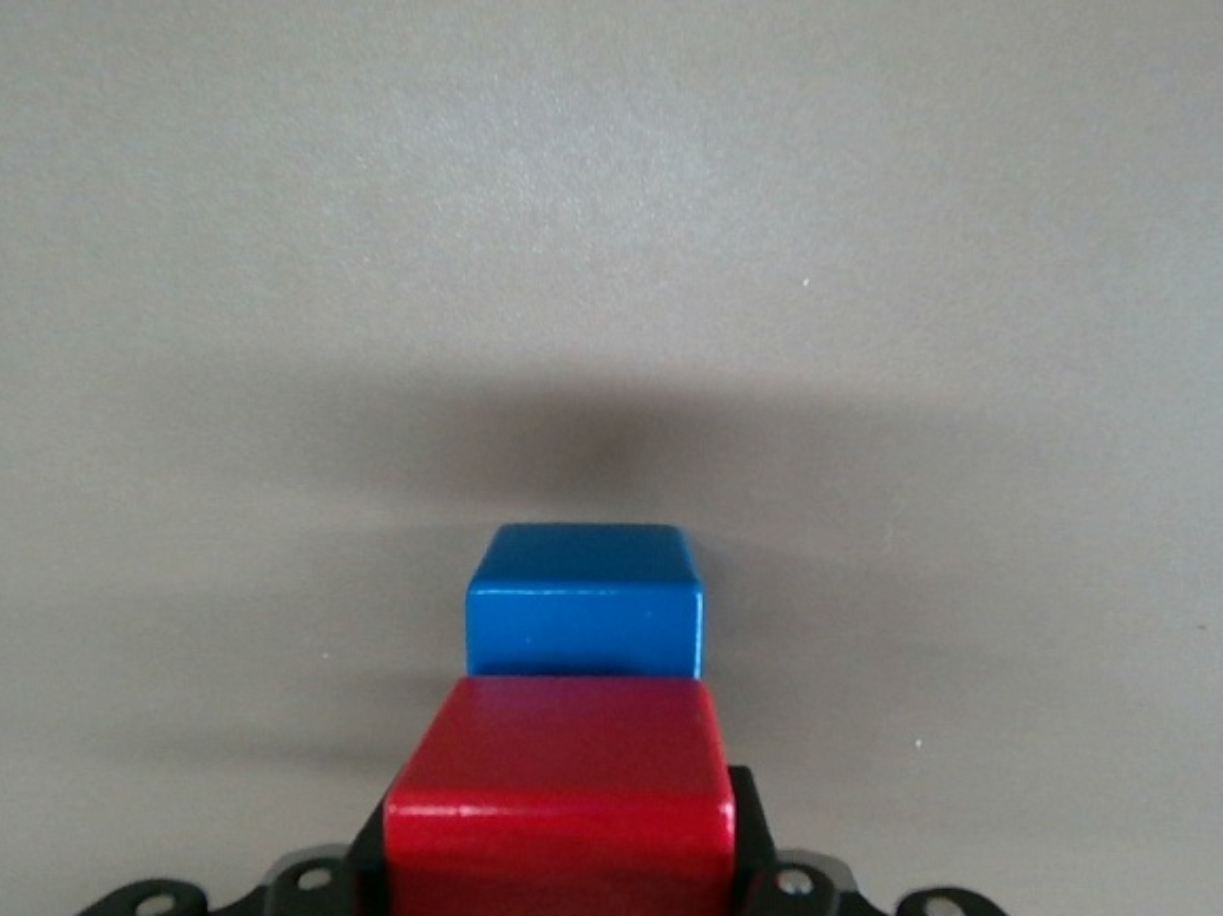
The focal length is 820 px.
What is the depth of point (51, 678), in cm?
21.9
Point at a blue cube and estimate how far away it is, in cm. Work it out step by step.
Pixel: (591, 601)
Edges: (468, 600), (703, 600)
Apparent size = 703 − 468 = 235 px
Physical size ≈ 4.9 cm
Depth = focal length × physical size / apparent size = 820 × 4.9 / 235 = 17.1 cm
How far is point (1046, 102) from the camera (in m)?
0.193
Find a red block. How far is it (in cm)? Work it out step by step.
Pixel: (561, 804)
Edges: (386, 846), (733, 846)
Apparent size = 733 − 386 = 347 px
Physical size ≈ 5.0 cm
Depth = focal length × physical size / apparent size = 820 × 5.0 / 347 = 11.8 cm
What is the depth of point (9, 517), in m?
0.208
